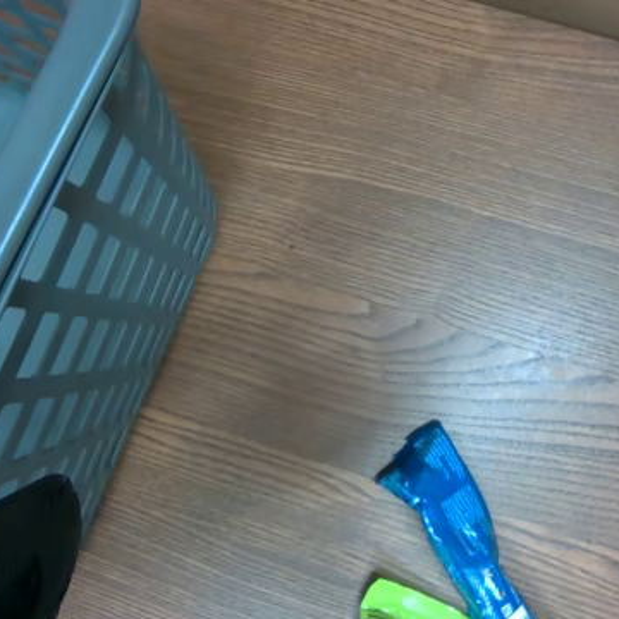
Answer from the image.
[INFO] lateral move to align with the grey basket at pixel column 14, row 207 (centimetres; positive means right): -9.4
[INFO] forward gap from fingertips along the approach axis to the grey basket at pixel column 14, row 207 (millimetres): 76
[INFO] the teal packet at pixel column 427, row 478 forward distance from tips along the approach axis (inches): 8.7
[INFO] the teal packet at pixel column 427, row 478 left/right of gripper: right
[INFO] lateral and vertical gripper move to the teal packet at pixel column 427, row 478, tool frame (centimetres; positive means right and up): (4.3, -19.7)
